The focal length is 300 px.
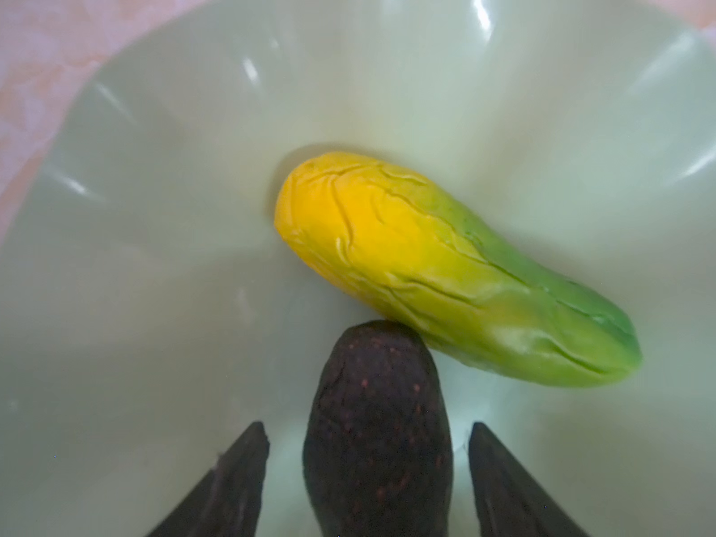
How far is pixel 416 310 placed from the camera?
0.297ft

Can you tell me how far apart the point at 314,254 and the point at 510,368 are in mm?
71

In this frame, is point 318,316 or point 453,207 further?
point 318,316

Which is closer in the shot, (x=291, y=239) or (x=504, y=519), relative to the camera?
(x=504, y=519)

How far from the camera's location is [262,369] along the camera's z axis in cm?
13.1

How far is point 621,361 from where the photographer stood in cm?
8.9

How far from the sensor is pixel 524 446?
127 mm

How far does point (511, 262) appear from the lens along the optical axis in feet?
0.30

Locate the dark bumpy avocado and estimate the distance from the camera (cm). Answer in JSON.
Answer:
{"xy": [377, 419], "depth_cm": 8.2}

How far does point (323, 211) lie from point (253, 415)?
0.09m

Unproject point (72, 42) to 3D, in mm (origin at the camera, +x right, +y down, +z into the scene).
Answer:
(-144, -107, 155)

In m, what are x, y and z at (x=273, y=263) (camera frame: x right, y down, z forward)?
(-0.035, -0.002, 0.126)

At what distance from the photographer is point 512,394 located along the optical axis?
12.6 centimetres

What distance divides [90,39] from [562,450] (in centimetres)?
28.9

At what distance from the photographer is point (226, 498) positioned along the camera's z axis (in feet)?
0.22

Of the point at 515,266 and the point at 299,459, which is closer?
the point at 515,266

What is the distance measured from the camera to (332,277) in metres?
0.10

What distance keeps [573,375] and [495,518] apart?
0.04 metres
